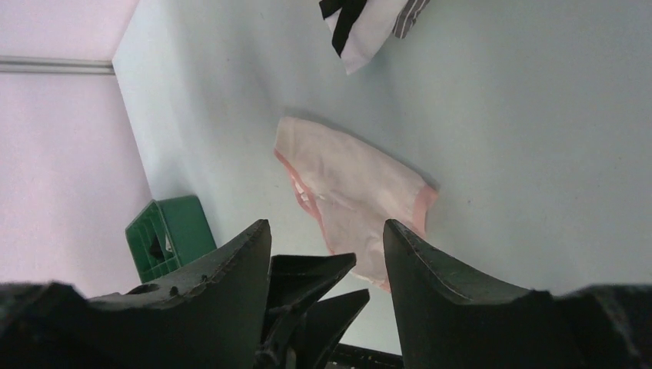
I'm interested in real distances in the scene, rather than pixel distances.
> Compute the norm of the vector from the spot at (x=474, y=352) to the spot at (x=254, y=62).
Somewhere around 47.7 cm.
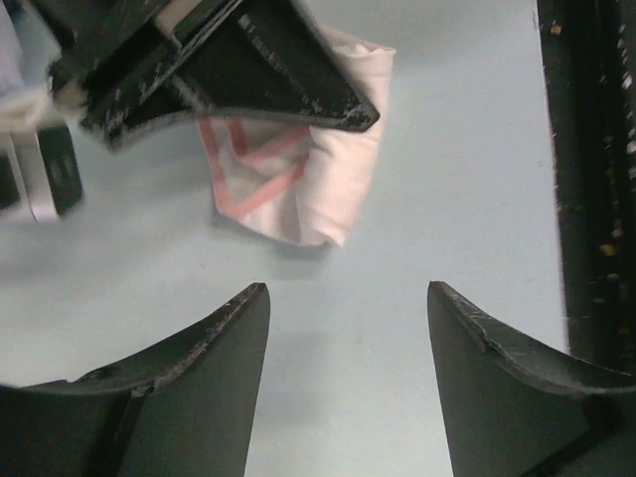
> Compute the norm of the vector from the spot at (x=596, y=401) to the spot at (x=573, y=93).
Somewhere around 21.2 cm.
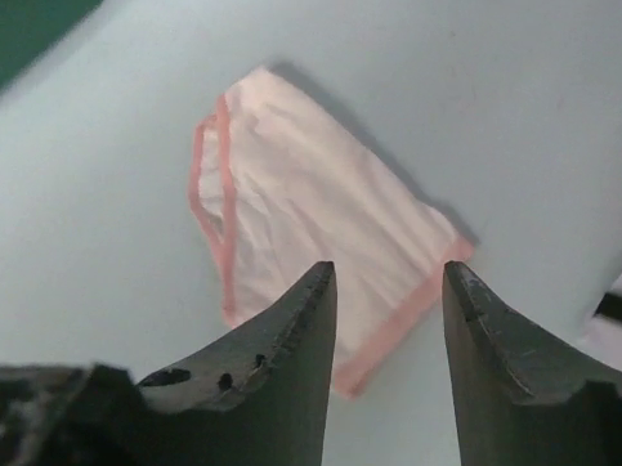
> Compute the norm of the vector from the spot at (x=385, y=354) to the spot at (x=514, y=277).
Somewhere around 10.2 cm.
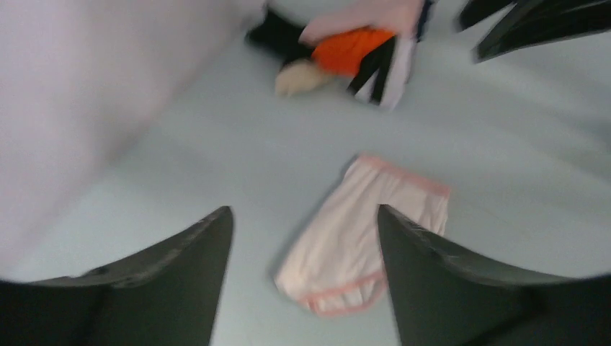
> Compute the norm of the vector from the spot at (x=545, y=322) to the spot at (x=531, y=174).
Somewhere around 43.1 cm.
